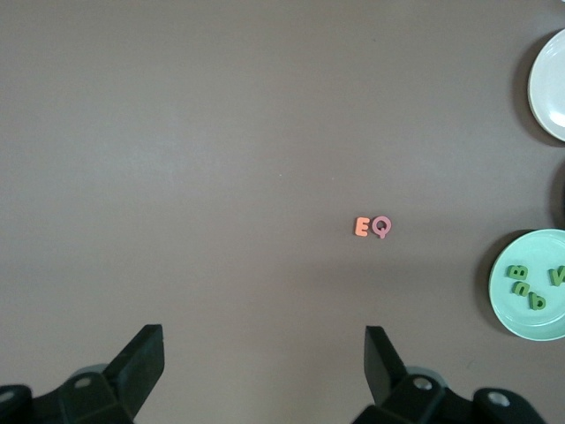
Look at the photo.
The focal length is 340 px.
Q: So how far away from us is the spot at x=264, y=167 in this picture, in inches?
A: It's roughly 23.2 in from the lens.
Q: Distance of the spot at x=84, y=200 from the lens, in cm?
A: Maybe 58.5 cm.
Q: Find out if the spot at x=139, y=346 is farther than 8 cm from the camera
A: Yep.
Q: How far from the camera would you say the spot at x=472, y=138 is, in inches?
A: The spot at x=472, y=138 sits about 23.3 in away.
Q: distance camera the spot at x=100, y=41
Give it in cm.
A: Somewhere near 56.6 cm.
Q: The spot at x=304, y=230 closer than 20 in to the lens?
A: Nope.
